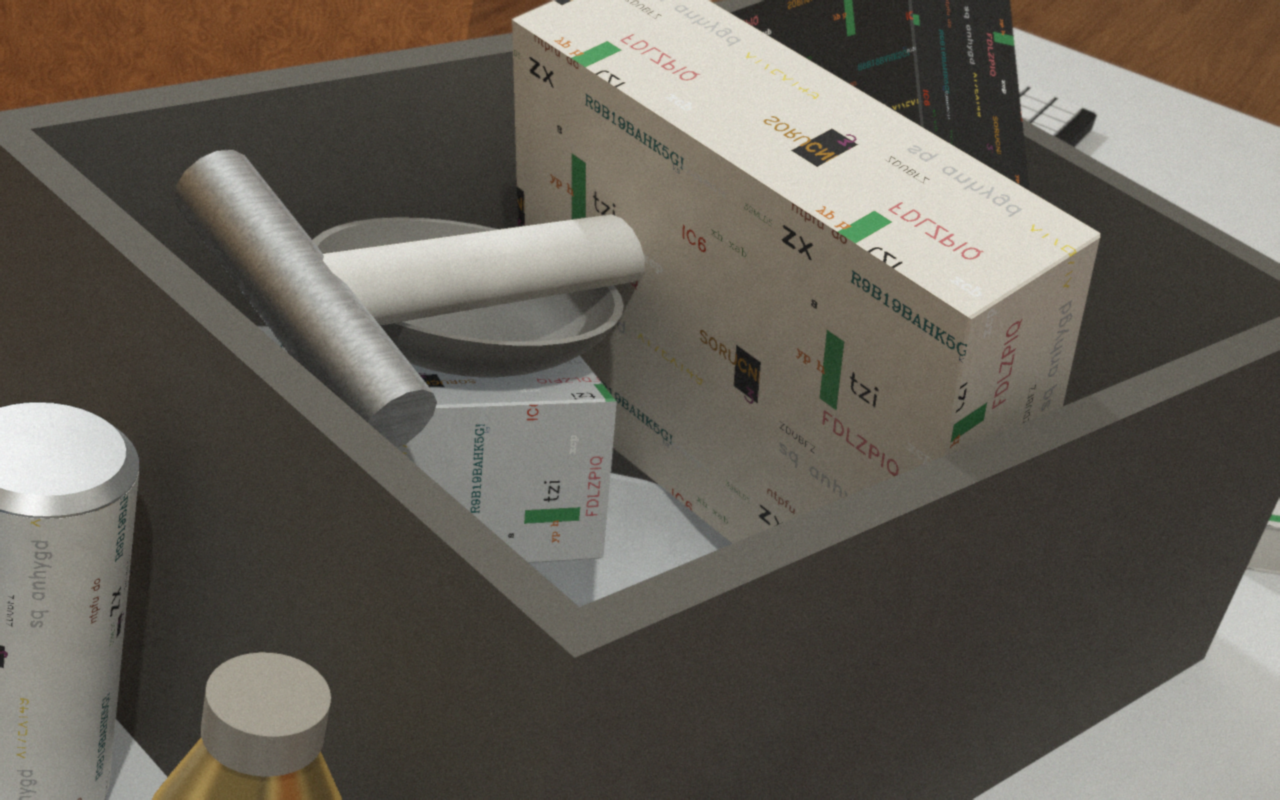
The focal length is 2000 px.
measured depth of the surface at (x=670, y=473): 755 mm.
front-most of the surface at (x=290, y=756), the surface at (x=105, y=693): The surface at (x=290, y=756).
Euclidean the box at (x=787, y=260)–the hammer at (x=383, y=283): 128 mm.
